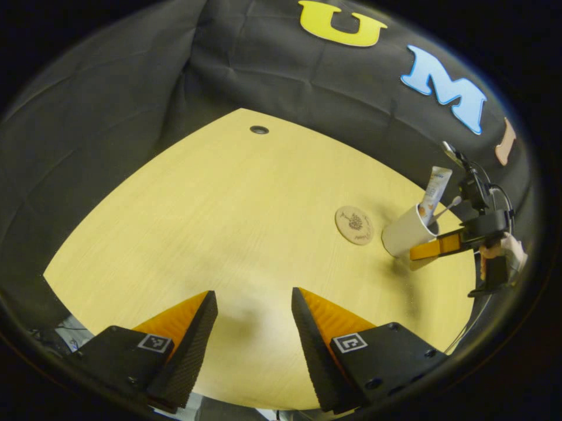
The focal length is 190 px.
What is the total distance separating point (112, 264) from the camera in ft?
0.633

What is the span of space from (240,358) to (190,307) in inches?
6.78

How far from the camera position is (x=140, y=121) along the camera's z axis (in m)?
0.519

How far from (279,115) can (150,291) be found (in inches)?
28.97

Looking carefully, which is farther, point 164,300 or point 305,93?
point 305,93

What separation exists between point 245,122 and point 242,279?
1.809ft

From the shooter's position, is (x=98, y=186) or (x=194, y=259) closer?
(x=194, y=259)

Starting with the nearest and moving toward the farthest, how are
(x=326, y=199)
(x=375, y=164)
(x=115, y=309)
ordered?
(x=115, y=309), (x=326, y=199), (x=375, y=164)

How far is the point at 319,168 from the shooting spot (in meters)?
0.494

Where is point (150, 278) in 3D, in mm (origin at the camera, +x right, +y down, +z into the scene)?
(-187, 113, 208)

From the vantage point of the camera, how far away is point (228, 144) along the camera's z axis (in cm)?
46.1

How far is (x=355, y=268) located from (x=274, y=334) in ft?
0.655

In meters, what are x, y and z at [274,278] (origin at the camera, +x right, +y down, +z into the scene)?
(-0.008, 0.120, 0.274)

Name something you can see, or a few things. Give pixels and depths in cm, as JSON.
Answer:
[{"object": "cup", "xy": [405, 233], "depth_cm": 32.4}, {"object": "coaster", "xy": [354, 225], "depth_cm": 39.3}, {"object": "desktop", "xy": [227, 222], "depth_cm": 31.6}]

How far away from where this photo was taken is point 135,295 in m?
0.181

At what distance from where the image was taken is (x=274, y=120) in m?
0.618

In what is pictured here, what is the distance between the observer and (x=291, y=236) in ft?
1.098

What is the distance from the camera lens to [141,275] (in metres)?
0.205
